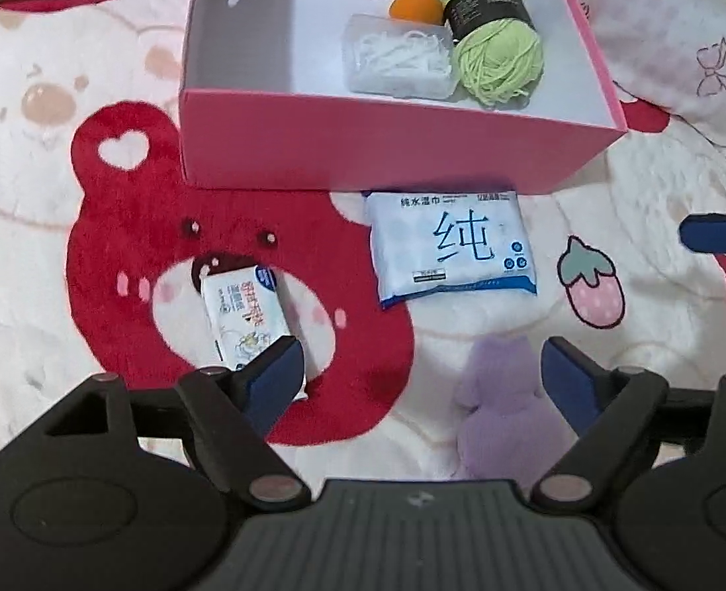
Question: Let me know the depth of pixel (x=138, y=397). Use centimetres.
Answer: The camera is 9.3 cm from pixel (x=138, y=397).

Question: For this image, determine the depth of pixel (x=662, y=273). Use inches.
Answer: I'd estimate 15.7 in.

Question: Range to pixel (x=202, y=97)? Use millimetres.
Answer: About 213 mm.

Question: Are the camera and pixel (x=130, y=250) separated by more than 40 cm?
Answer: no

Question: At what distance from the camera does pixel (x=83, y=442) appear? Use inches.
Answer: Its depth is about 2.8 in.

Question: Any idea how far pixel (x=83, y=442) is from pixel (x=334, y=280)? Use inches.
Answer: It comes to 10.2 in.

